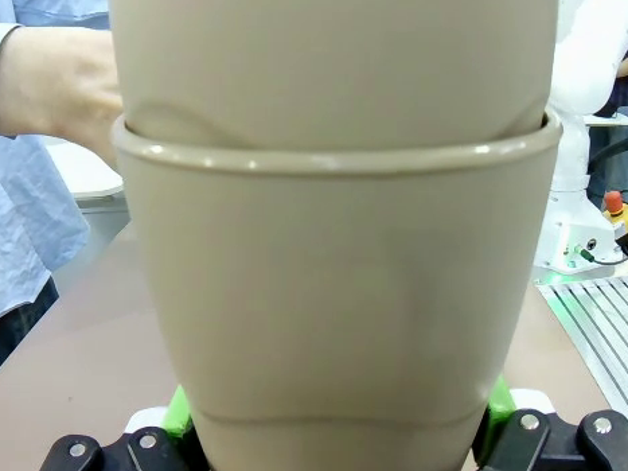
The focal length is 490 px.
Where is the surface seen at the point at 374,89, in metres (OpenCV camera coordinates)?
(0.007, -0.017, 0.055)

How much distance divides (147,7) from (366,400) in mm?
66

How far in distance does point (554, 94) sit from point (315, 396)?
764 mm

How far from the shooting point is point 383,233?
0.200 feet

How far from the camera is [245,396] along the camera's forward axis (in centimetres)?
7.7

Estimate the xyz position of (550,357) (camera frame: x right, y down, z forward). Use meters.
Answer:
(0.229, 0.119, 0.425)

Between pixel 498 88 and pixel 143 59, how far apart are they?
0.047 metres

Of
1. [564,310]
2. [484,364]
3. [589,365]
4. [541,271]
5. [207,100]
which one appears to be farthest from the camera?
[541,271]

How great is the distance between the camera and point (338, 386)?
0.241 feet

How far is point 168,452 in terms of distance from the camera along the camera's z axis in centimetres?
9.2

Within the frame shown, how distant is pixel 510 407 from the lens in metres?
0.102

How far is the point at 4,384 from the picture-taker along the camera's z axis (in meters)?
0.421

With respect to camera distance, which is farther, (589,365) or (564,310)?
(564,310)

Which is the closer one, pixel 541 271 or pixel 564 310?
pixel 564 310

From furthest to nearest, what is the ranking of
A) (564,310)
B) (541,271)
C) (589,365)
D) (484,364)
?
(541,271) → (564,310) → (589,365) → (484,364)

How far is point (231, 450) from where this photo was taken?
8.8 centimetres

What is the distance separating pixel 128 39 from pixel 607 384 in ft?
2.241

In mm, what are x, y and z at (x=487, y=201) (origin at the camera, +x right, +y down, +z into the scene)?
(23, -4, 62)

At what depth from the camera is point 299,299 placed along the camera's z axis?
0.215 ft

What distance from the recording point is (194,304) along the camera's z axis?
0.235ft
